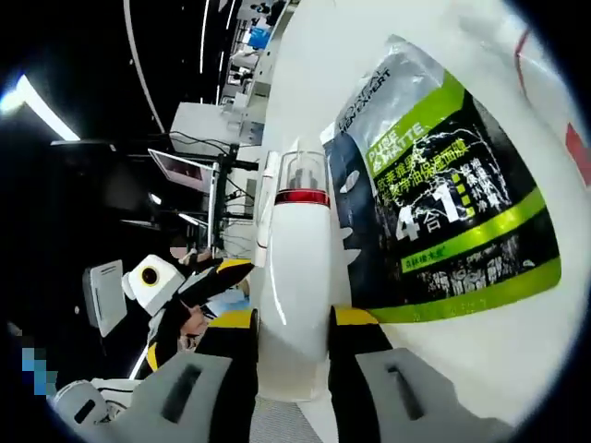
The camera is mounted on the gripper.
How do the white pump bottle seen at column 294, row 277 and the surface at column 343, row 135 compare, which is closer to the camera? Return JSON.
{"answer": "white pump bottle seen at column 294, row 277"}

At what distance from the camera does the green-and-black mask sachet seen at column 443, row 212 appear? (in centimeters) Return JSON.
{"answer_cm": 6.3}

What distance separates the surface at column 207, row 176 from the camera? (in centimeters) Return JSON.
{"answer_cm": 63.4}

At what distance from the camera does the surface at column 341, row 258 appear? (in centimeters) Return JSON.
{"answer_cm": 13.8}

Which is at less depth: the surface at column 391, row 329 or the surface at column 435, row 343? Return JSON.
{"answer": "surface at column 435, row 343"}

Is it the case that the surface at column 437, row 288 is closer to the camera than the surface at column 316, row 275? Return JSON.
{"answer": true}

